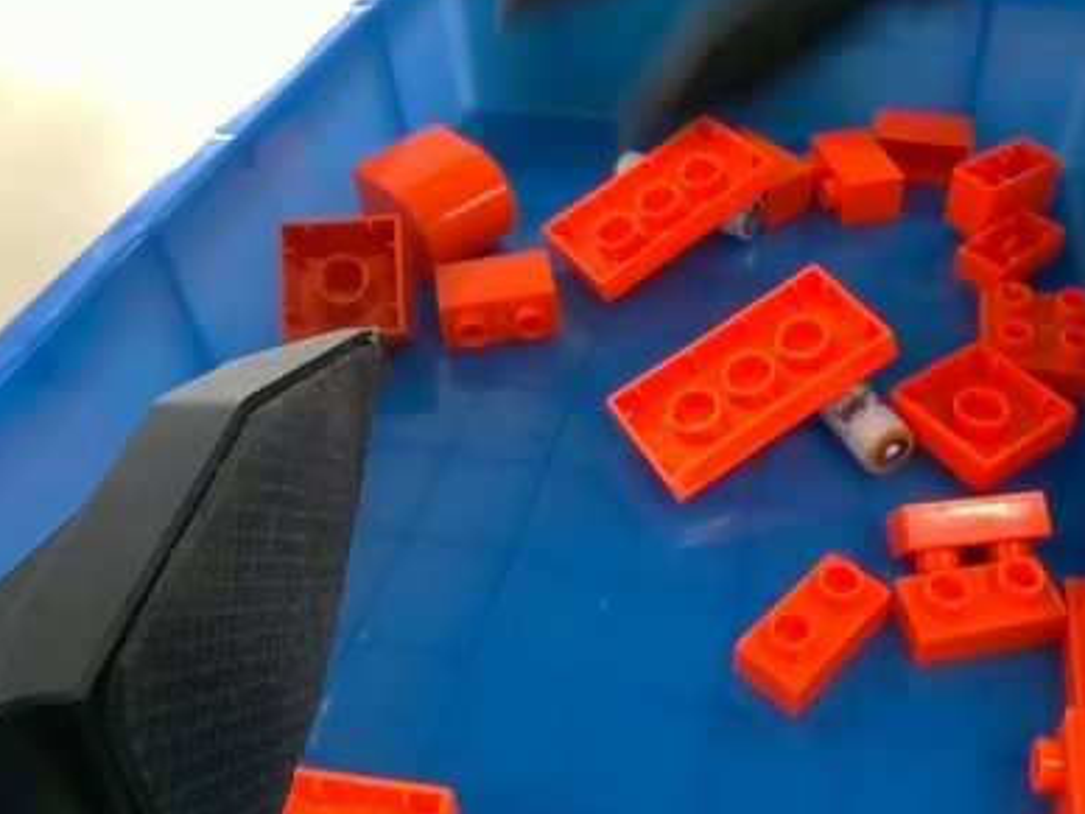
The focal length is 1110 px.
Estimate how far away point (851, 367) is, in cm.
25.0
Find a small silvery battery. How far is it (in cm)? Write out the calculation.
Pixel: (868, 423)
Opposite edges: (840, 397), (899, 464)
Apparent span = sqrt((899 - 840)^2 + (464 - 397)^2) = 89 px
Physical span: about 2.0 cm
Depth = focal length * physical span / apparent span = 1110 * 2.0 / 89 = 24.9 cm
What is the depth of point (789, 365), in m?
0.256
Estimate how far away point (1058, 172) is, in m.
0.321
